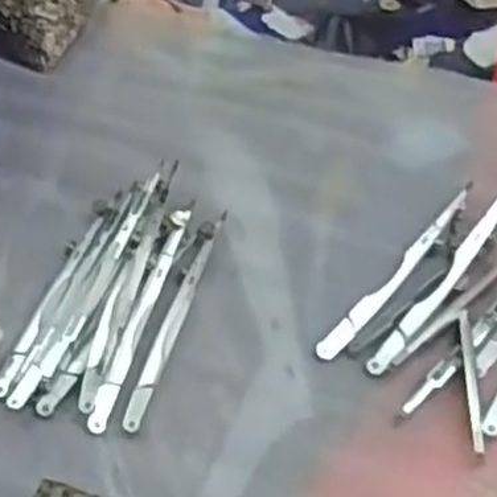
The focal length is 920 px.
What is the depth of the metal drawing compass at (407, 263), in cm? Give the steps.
Edges: (465, 203), (319, 359)
Actual size ≈ 8.7 cm
Size in pixels = √((465 - 319)² + (359 - 203)²) = 214 px
Distance = focal length × actual size / size in pixels = 920 × 8.7 / 214 = 37.4 cm
